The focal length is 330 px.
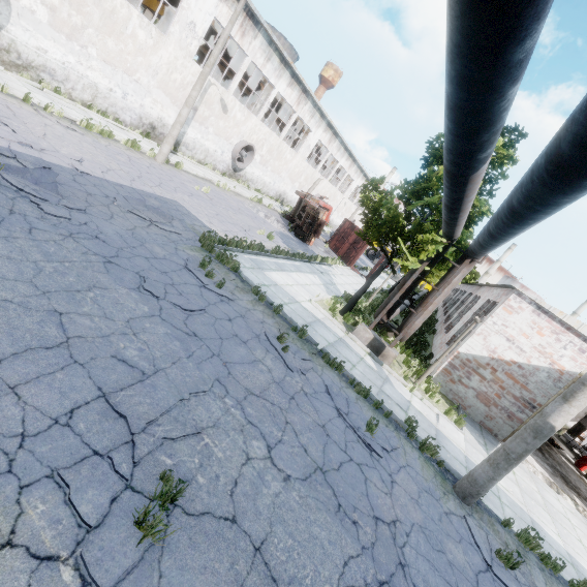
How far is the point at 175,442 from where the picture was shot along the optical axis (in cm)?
429

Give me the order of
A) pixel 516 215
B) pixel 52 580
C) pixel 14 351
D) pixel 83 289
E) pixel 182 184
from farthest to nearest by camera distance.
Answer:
pixel 182 184 > pixel 83 289 > pixel 516 215 > pixel 14 351 > pixel 52 580

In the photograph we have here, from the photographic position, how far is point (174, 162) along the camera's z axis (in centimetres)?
1885

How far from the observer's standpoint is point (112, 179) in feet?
35.5

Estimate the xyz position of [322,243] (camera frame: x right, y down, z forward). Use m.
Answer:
(2.83, -4.84, 31.66)

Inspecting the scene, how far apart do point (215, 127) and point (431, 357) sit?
2131cm

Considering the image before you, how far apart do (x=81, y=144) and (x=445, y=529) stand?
50.8 feet

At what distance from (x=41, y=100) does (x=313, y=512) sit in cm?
1755

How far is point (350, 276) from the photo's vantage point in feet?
82.4

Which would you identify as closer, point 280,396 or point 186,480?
point 186,480

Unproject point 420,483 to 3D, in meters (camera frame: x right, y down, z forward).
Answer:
(2.69, 4.01, 7.10)

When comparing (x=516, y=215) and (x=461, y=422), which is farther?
(x=461, y=422)

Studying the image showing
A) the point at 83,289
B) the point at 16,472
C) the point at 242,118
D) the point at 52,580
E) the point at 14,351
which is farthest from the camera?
the point at 242,118

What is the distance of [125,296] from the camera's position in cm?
616

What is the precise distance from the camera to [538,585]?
21.9 feet

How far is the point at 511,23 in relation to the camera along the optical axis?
72.1 inches

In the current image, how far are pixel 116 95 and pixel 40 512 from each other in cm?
2091

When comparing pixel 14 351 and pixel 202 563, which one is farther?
pixel 14 351

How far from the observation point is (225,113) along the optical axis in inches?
942

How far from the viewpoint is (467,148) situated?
141 inches

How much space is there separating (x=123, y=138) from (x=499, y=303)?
60.2 feet

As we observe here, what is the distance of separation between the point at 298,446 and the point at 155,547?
9.27 ft

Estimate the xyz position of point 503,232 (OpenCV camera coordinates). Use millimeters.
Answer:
(3543, -1042, 5575)
